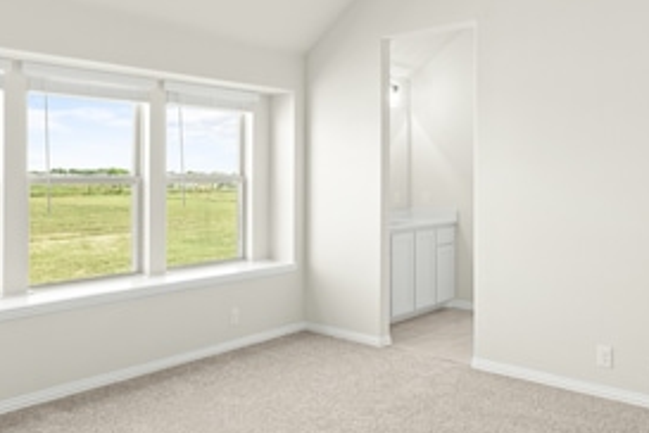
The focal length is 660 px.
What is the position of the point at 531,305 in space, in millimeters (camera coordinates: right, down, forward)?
(1330, 551, 4300)

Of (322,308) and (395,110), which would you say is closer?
(322,308)

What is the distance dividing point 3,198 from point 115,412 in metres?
1.47

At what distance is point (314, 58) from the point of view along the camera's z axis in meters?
5.45

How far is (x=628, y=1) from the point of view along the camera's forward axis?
3743 millimetres

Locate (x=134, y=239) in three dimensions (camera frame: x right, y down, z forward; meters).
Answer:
(-1.39, 0.14, 4.95)

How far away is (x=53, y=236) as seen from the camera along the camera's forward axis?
445 centimetres

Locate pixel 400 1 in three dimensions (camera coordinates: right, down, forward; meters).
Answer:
(0.57, -1.62, 4.83)

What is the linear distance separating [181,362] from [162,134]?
1.64 meters

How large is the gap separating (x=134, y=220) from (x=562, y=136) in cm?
304

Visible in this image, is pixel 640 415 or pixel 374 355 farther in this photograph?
pixel 374 355

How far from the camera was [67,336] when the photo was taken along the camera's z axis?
13.5ft

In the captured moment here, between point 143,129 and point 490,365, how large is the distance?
116 inches

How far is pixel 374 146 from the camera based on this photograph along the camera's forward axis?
16.8 feet

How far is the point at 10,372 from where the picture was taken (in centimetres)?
387

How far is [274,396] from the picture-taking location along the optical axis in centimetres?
408

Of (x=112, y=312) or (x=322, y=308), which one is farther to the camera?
(x=322, y=308)

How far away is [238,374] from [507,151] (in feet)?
7.53

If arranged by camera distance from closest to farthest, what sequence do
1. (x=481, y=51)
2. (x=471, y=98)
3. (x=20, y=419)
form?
(x=20, y=419)
(x=481, y=51)
(x=471, y=98)

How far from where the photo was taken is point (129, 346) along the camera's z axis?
14.5ft

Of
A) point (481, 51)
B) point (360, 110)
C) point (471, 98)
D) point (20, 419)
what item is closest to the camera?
point (20, 419)

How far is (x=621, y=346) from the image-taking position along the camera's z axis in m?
3.93

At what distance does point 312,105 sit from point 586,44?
2.31 meters
